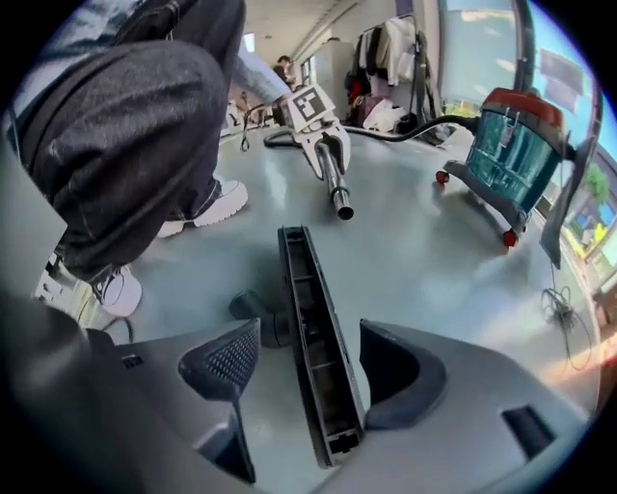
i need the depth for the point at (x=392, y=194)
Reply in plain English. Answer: That's 329 mm.
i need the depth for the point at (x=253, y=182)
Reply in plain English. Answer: That's 425 mm.
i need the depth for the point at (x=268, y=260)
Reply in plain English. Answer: That's 226 mm.
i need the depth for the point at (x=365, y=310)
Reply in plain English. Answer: That's 165 mm.
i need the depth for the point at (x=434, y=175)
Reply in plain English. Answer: That's 435 mm.
